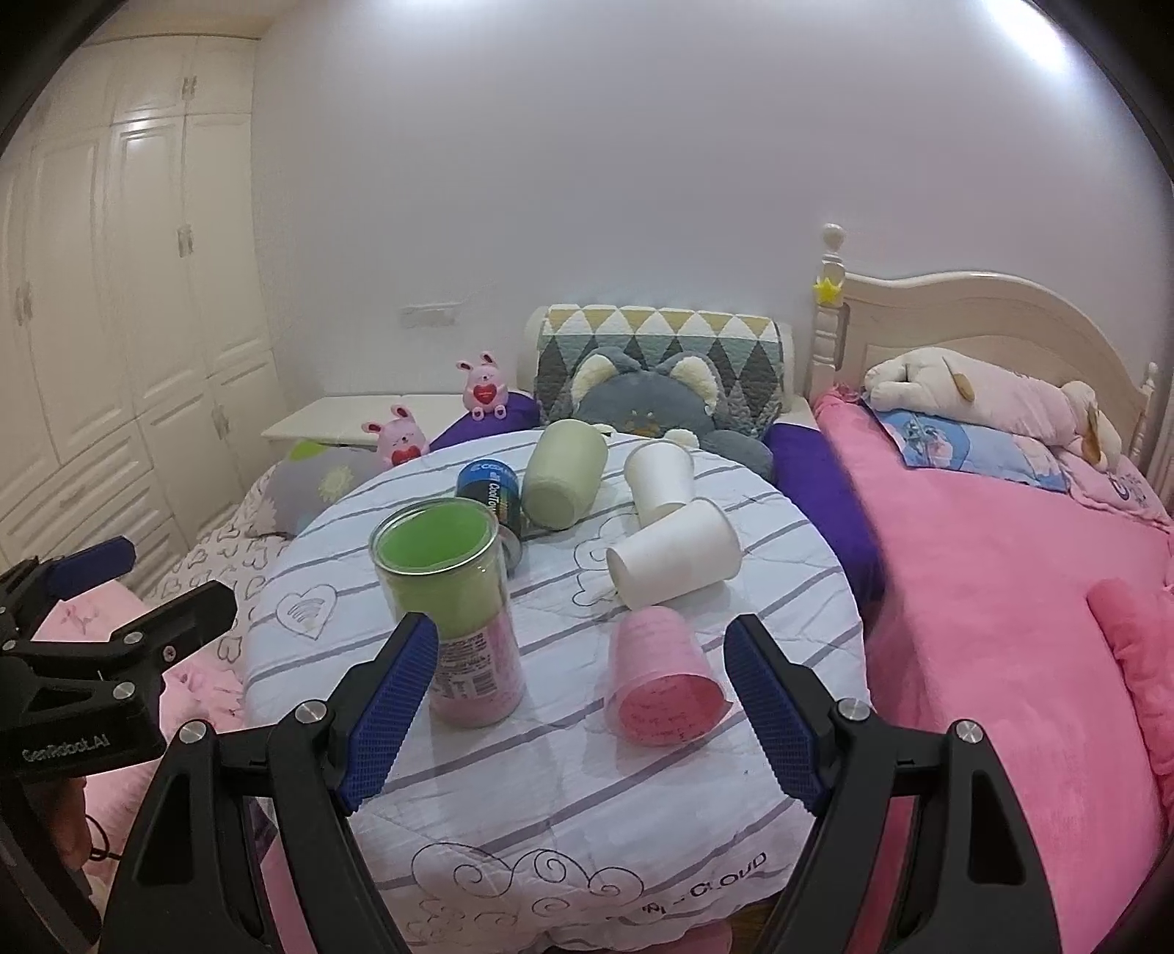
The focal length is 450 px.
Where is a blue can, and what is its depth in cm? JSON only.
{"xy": [493, 486], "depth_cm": 39.6}
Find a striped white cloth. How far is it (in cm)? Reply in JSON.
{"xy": [556, 771], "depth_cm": 22.6}
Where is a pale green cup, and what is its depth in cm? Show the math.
Position in the image: (566, 473)
Edges: (526, 469), (598, 492)
Span in pixels = √((598 − 526)² + (492 − 469)²) = 76 px
Real span ≈ 7.3 cm
Depth = focal length × real span / span in pixels = 450 × 7.3 / 76 = 43.2 cm
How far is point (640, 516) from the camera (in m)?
0.406
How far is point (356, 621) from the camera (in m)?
0.330
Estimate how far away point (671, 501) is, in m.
0.380
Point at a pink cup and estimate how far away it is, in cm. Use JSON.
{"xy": [660, 674], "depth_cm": 21.8}
